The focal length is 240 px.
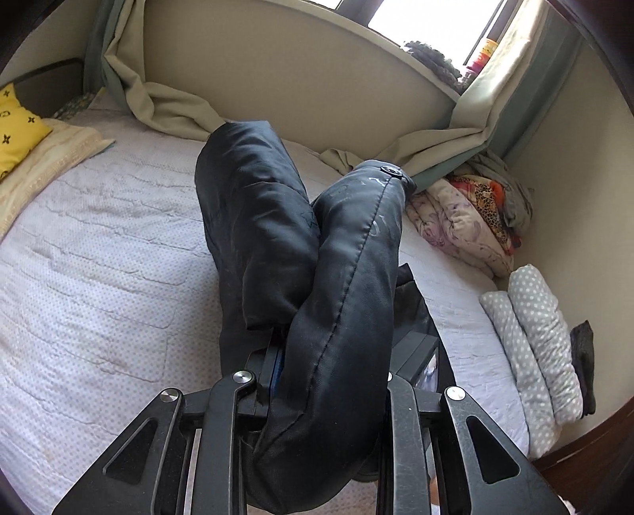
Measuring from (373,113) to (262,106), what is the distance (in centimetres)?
42.3

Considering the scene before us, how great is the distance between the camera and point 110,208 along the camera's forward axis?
320 mm

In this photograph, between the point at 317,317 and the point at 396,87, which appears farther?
the point at 396,87

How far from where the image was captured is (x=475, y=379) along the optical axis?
40.2 cm

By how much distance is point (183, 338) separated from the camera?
10.29 inches

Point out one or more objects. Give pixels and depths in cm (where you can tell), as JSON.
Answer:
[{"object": "yellow pillow", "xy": [16, 127]}, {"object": "black padded jacket", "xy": [258, 206], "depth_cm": 12.3}, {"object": "bed", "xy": [99, 258], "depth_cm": 26.4}]

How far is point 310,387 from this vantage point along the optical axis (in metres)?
0.070

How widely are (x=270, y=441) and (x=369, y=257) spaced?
0.076m

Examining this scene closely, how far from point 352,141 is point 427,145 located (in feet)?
0.992

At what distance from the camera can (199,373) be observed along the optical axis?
242mm

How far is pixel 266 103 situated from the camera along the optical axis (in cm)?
72.3

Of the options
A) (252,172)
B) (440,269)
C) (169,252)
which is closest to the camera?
(252,172)

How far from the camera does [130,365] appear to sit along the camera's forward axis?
203mm

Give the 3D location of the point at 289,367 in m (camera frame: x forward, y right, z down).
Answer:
(0.079, -0.007, 0.033)

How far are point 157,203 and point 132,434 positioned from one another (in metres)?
0.437

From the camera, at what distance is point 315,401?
6.7cm

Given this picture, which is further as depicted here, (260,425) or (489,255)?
(489,255)

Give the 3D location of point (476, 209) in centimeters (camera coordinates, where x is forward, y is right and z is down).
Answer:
(67.1, 56.8, -20.3)
